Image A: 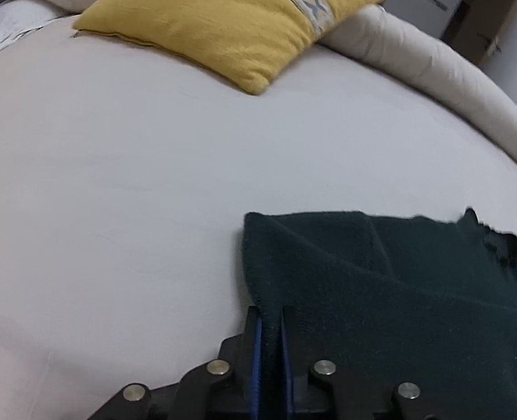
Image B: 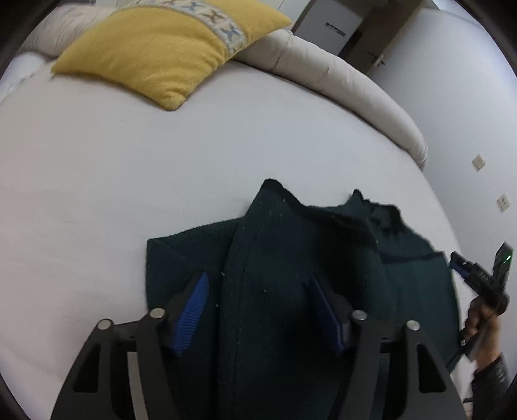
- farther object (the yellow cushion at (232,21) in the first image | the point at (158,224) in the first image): The yellow cushion at (232,21) in the first image.
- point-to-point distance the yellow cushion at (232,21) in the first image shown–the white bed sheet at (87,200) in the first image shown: 26.2 centimeters.
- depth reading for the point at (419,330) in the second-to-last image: 12.1 centimeters.
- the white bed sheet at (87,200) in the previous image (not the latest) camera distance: 14.3 centimeters.
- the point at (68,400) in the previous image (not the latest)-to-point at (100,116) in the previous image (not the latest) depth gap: 12.5 centimeters.
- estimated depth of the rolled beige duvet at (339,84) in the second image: 43.1 centimeters.
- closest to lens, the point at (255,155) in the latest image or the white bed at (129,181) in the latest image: The white bed at (129,181) in the latest image.
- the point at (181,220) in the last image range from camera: 13.5 centimeters.
